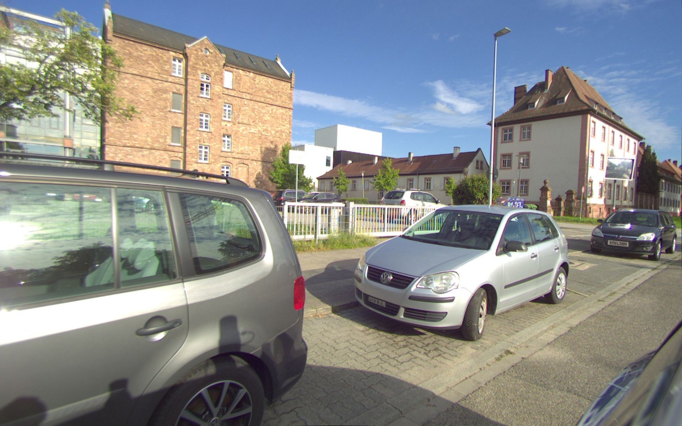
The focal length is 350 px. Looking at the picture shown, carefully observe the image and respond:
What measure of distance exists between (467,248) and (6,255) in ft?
13.8

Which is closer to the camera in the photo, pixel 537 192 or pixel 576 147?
pixel 576 147

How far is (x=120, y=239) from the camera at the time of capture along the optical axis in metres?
1.65

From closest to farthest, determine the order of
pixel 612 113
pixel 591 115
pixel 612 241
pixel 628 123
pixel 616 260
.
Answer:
1. pixel 616 260
2. pixel 612 241
3. pixel 591 115
4. pixel 612 113
5. pixel 628 123

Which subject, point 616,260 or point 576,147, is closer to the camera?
point 616,260

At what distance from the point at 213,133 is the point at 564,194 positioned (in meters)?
41.9

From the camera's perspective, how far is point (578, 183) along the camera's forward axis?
1548 inches

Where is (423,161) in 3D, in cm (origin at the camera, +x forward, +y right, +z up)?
(5854, 1446, 755)

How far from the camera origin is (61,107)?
7.17 m

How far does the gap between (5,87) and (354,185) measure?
2574 inches

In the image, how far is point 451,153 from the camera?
55441 millimetres

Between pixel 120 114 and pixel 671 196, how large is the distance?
9213cm

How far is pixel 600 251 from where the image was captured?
11618 mm

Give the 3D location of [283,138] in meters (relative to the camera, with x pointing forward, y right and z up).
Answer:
(49.78, -7.42, 9.51)

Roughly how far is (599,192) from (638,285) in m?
42.7

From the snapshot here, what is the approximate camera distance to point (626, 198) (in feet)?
159

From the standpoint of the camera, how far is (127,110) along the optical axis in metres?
6.95

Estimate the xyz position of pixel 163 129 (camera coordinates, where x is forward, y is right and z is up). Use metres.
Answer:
(40.50, -19.88, 8.76)

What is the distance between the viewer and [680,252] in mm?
12097

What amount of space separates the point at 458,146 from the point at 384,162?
454 inches

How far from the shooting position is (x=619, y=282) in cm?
697

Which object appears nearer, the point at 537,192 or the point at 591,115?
the point at 591,115

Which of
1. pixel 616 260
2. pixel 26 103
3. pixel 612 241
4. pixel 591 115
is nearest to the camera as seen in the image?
pixel 26 103
